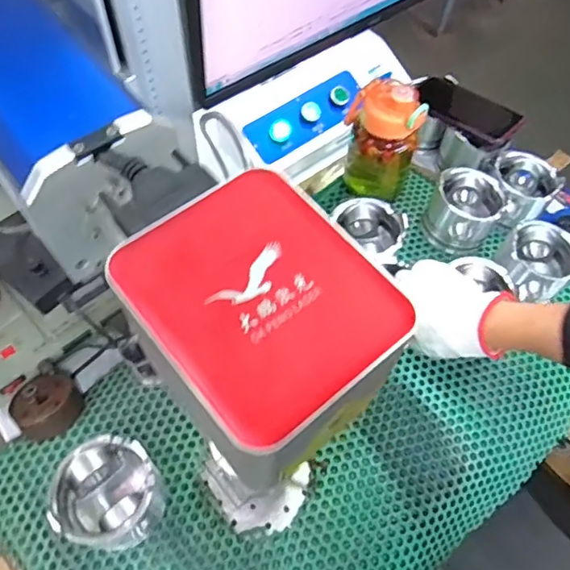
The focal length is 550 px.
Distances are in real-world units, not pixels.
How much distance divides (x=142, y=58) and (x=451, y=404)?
49.5 centimetres

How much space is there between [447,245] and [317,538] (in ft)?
1.340

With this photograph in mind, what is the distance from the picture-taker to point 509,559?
1209 mm

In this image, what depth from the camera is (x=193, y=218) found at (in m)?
0.266

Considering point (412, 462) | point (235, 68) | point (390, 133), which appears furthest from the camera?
point (390, 133)

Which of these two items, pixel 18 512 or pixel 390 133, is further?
pixel 390 133

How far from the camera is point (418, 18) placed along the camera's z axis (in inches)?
88.40

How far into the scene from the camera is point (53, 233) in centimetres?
35.1

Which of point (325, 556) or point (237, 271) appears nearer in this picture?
point (237, 271)

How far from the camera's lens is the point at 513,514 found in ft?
4.164

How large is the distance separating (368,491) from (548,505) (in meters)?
0.958

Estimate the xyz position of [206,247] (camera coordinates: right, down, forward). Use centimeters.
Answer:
(-3.7, -1.7, 25.9)

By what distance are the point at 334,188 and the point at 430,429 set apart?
36.5 centimetres

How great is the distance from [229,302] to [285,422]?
58 mm

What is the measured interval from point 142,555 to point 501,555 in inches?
37.38

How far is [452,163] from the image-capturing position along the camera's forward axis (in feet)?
2.710

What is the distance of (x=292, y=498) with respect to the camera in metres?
0.598

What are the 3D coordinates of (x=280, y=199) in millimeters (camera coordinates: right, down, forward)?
(-2, -42, 270)

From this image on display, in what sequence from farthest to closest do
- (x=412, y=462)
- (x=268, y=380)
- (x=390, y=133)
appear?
(x=390, y=133), (x=412, y=462), (x=268, y=380)

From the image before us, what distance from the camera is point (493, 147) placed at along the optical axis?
0.784m

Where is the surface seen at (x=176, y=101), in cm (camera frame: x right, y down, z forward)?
(-10.4, -17.5, 52.6)

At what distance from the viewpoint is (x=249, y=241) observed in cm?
26.2

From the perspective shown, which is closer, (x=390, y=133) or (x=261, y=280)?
(x=261, y=280)
